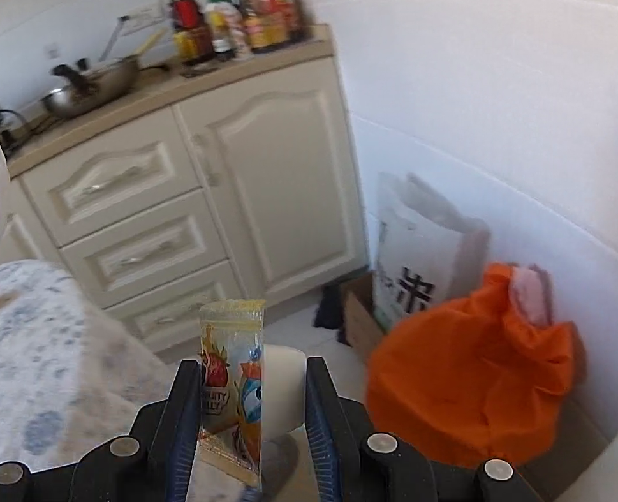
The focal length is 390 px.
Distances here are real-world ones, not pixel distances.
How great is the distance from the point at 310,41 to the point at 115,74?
0.510 metres

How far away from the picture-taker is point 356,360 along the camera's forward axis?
3.534 feet

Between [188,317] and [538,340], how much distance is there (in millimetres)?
916

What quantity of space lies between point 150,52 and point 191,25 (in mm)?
227

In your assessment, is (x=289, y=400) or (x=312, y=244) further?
(x=312, y=244)

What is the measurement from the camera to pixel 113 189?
0.829 metres

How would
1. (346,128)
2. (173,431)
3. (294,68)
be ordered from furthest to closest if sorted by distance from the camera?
(346,128) → (294,68) → (173,431)

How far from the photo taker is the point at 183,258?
999 mm

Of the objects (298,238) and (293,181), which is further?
(298,238)

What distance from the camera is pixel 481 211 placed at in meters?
0.656

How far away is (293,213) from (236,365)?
3.198ft

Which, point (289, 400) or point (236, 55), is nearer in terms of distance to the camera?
point (289, 400)

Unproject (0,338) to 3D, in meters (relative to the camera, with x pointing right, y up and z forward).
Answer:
(-0.319, -0.090, 0.311)

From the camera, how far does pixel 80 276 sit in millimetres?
893

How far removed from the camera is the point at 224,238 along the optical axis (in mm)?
1019

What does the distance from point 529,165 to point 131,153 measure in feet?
2.599

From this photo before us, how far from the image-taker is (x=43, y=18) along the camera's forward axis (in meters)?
0.938

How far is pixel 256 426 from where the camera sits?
3.90 inches

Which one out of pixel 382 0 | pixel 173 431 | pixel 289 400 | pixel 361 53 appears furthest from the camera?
pixel 361 53

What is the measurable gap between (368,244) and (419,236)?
0.541m

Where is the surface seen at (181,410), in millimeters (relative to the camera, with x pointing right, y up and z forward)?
(-29, -38, 84)

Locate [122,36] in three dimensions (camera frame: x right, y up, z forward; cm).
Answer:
(-60.3, 75.1, 109.1)

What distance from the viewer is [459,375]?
1.876ft
